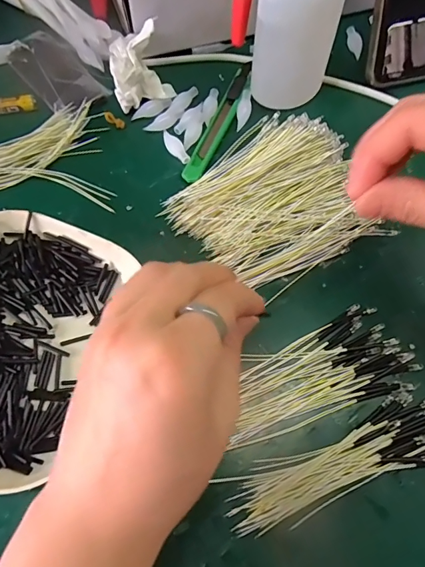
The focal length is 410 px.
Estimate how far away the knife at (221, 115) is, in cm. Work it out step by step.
Edge pixels: (251, 65), (187, 183)
True span parallel to the image plane ≈ 9.9 cm
Span in the image = √((251 - 187)² + (183 - 65)²) = 134 px
Depth = focal length × true span / span in the image = 410 × 9.9 / 134 = 30.3 cm
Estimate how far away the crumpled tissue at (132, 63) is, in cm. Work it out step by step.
Edge pixels: (148, 19), (170, 98)
True span parallel to the image plane ≈ 6.0 cm
Span in the image = √((170 - 148)² + (98 - 19)²) = 82 px
Depth = focal length × true span / span in the image = 410 × 6.0 / 82 = 30.0 cm
